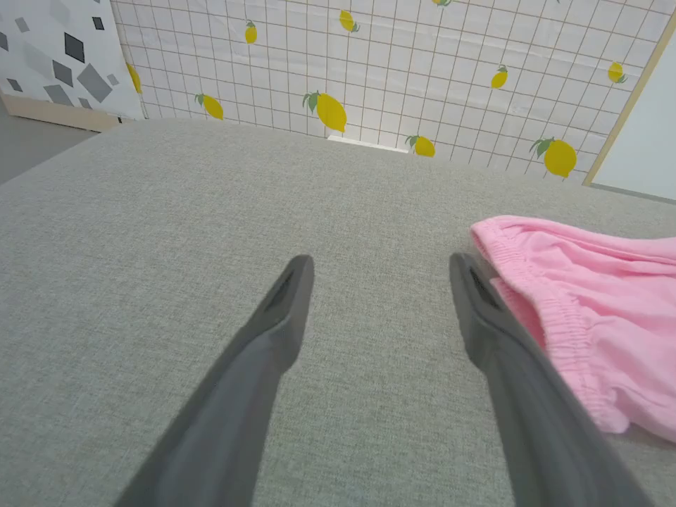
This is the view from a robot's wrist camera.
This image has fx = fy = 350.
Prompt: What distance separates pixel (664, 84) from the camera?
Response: roughly 0.699 m

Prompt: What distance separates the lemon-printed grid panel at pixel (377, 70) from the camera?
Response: roughly 0.728 m

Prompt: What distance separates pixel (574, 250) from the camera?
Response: roughly 0.225 m

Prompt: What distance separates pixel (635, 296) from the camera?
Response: roughly 0.202 m

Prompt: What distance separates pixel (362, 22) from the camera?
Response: roughly 0.679 m

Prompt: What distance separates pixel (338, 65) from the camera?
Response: roughly 0.743 m

